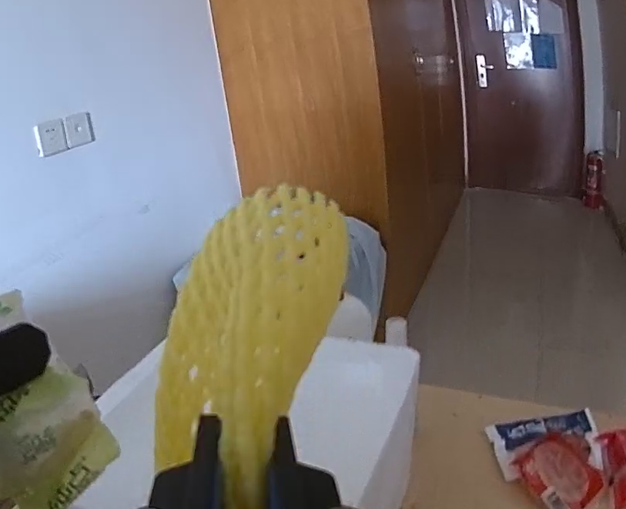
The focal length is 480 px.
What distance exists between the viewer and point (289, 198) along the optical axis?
0.14 meters

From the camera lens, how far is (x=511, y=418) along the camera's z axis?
0.43 m

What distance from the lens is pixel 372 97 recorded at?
1.49 m

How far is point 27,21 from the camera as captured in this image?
907 mm

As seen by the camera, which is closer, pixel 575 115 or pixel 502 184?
pixel 575 115

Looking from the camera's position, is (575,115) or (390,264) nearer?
(390,264)

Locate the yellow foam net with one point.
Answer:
(253,354)

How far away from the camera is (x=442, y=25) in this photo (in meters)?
2.80

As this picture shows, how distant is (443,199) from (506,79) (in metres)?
1.50

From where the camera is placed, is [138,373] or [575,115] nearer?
[138,373]

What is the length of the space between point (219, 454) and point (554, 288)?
8.053 ft

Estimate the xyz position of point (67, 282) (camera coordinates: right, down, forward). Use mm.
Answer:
(-632, 62, 1103)

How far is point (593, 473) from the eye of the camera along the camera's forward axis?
31.9cm

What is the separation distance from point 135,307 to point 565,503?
1274 millimetres

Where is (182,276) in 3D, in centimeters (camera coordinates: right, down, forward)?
(-42.8, 6.8, 150.6)

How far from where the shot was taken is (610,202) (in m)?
2.99

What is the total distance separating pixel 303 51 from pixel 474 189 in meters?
2.68

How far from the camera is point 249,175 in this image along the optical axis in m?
1.79
